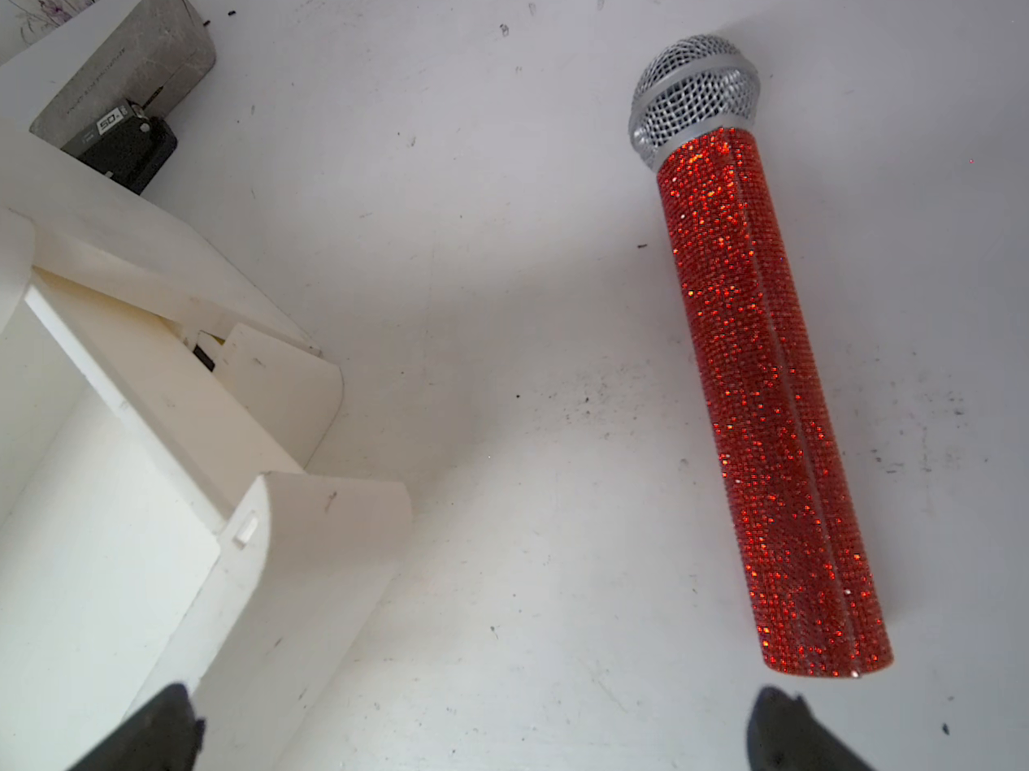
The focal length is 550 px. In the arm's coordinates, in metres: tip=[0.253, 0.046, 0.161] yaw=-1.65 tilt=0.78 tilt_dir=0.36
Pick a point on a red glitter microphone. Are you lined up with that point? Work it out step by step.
Red glitter microphone: at (698, 90)
Spot straight below the gripper: (604, 615)
Error right in the picture ≈ 0.053 m
Error up in the picture ≈ 0.189 m
Picture right, in the arm's axes = (cos(yaw), sin(yaw)) = (cos(-1.65), sin(-1.65)) = (-0.079, -0.997)
Picture up, in the arm's axes = (-sin(yaw), cos(yaw)) = (0.997, -0.079)
Move = error right · picture right + error up · picture up = 0.053 · (-0.079, -0.997) + 0.189 · (0.997, -0.079) = (0.184, -0.068) m
Goal = tip + move = (0.253, 0.046) + (0.184, -0.068) = (0.437, -0.022) m
Distance to move = √(0.184² + (-0.068)²) = 0.196 m
Lined up (within 0.02 m)? 0.196 ≥ 0.02, so no
